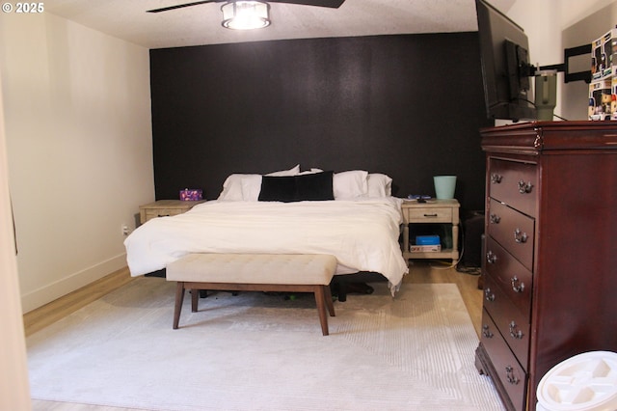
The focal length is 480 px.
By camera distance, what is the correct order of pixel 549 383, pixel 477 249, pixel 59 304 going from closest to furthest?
pixel 549 383 → pixel 59 304 → pixel 477 249

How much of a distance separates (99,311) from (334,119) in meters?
2.93

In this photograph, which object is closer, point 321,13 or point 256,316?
point 256,316

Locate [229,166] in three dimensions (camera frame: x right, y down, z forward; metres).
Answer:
(-0.88, -0.44, 5.33)

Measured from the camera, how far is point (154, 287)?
4.07 meters

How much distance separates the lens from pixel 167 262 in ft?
11.2

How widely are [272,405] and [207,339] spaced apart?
35.6 inches

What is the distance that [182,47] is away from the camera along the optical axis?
5.26 metres

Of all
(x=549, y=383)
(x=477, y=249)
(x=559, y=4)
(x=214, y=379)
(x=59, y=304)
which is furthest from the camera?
(x=477, y=249)

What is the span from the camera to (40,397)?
7.52 ft

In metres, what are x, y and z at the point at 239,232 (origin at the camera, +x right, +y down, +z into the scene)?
(-0.49, 0.19, 3.38)

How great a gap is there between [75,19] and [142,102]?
1.25 metres

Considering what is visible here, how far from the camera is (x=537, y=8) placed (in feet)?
10.8

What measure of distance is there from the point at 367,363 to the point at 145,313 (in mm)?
1729

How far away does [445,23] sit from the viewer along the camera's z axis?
445 centimetres

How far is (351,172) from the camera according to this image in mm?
4852

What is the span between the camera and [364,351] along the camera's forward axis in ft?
8.89

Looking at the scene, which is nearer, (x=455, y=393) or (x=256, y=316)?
(x=455, y=393)

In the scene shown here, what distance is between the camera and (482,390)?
2.24 m

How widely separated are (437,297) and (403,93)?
7.47 feet

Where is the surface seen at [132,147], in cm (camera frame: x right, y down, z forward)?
(-184, -61, 500)

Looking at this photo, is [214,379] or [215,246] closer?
[214,379]

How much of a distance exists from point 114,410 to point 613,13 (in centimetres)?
290
